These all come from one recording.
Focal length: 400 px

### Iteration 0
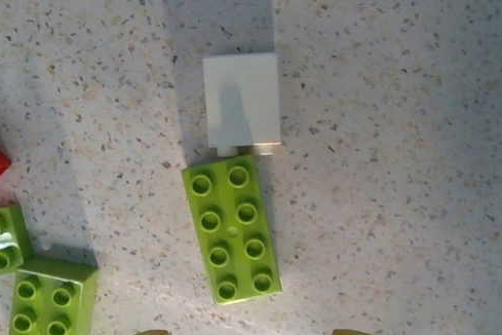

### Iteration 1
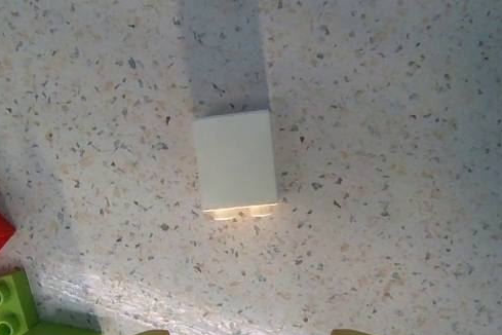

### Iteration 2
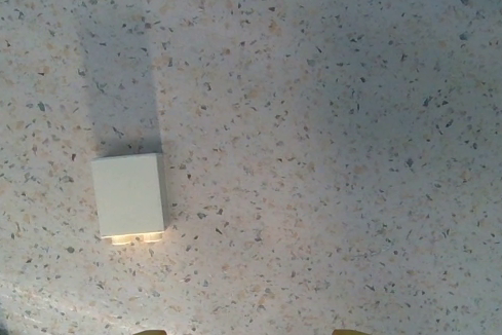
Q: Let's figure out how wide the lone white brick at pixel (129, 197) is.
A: Looks like 33 millimetres.
